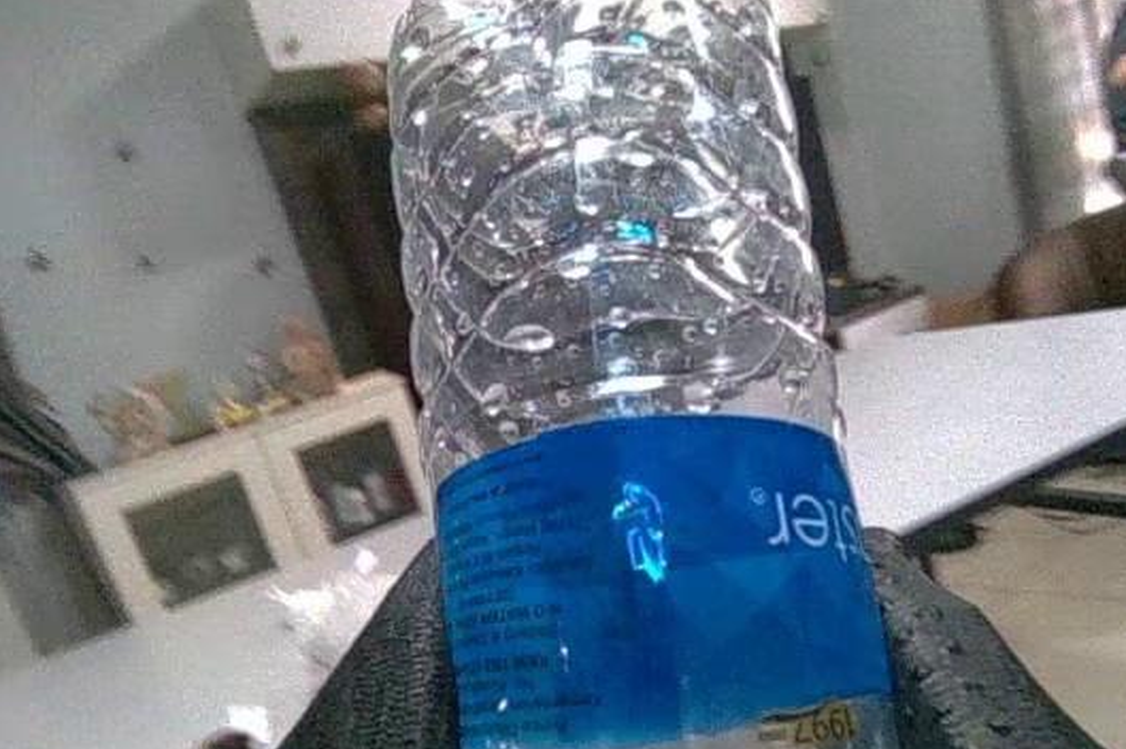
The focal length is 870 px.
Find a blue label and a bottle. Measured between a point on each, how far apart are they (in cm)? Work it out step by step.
Blue label: at (656, 581), depth ≈ 6.6 cm
Bottle: at (628, 535), depth ≈ 6.7 cm
Gap across the image ≈ 0.4 cm
Depth gap = 6.7 - 6.6 = 0.1 cm
Total distance = √(gap across the image² + depth gap²) = √(0.4² + 0.1²) = 0.4 cm
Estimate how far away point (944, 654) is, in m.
0.072
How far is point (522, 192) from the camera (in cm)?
8.3
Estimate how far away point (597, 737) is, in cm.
6.5
